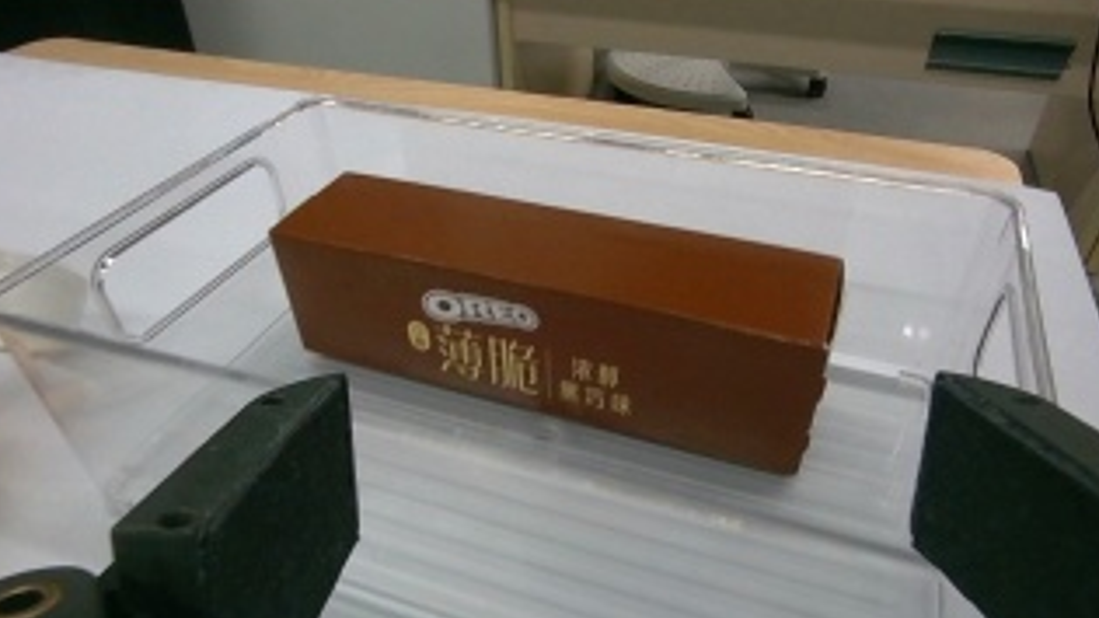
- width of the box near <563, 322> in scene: 3 inches
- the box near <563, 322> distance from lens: 9 inches
